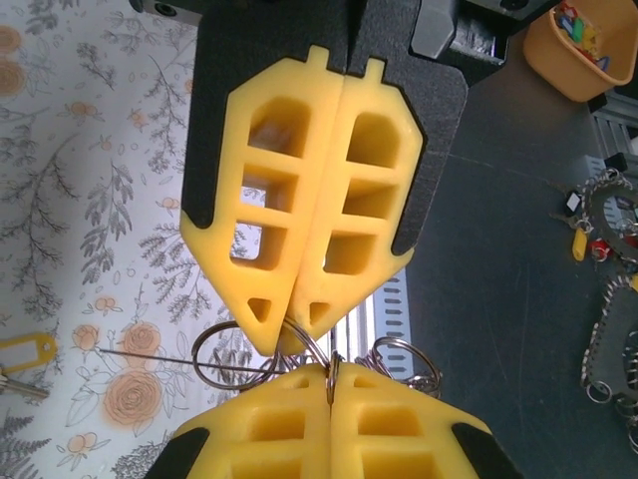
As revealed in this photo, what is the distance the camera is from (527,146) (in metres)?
0.549

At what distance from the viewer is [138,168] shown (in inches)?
13.61

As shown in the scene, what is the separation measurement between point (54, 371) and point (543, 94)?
710mm

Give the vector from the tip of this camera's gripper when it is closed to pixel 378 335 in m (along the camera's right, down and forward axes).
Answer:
(0.052, 0.058, 0.282)

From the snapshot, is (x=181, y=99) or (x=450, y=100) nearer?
(x=450, y=100)

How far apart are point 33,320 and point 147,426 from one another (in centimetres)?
11.4

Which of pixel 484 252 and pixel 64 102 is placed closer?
pixel 64 102

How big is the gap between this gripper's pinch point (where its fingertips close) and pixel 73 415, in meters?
0.269

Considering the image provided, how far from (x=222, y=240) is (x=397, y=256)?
0.125 ft

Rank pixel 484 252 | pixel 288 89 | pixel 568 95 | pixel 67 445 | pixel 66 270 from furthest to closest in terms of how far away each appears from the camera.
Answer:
pixel 568 95 → pixel 484 252 → pixel 66 270 → pixel 67 445 → pixel 288 89

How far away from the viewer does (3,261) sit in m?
0.288

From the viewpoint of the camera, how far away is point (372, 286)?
89 millimetres

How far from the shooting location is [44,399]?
270mm

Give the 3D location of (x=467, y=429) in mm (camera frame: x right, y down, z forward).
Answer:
(23, 30, 62)

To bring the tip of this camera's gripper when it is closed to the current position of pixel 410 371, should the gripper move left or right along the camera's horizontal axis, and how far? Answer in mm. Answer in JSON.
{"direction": "right", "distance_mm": 83}

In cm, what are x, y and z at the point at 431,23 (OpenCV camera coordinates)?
(2.1, -4.1, 7.3)

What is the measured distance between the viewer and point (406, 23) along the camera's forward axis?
0.235ft

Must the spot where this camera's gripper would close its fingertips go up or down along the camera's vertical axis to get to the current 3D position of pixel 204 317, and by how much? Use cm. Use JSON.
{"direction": "down", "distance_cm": 3.1}

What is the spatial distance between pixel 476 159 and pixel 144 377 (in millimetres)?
447

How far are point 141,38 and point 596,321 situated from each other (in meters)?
0.620

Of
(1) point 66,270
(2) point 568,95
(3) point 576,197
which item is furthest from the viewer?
(2) point 568,95

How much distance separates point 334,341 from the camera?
1.178 ft

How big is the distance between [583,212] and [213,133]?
1.997 ft

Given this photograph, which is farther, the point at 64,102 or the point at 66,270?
the point at 64,102

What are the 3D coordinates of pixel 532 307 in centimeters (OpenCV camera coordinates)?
(24.9, 8.0, 45.7)

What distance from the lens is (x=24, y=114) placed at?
1.070ft

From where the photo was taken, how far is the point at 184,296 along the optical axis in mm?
325
